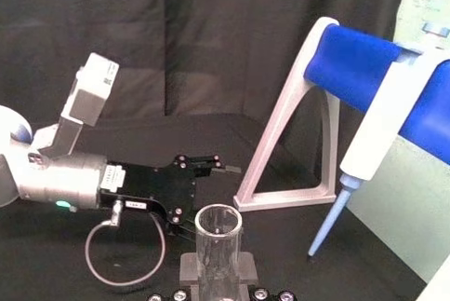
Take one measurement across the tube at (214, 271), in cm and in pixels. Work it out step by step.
True size ≈ 1.5 cm
Opposite edges: (198, 271), (238, 271)
Size in pixels = 238 - 198 = 40 px
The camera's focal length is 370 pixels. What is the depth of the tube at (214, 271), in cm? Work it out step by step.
Distance from the camera = focal length * true size / size in pixels = 370 * 1.5 / 40 = 13.9 cm
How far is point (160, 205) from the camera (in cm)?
36.9
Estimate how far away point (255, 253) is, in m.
0.47
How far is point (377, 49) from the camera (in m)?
0.35
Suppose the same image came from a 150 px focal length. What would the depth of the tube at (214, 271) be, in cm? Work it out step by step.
Distance from the camera = focal length * true size / size in pixels = 150 * 1.5 / 40 = 5.6 cm
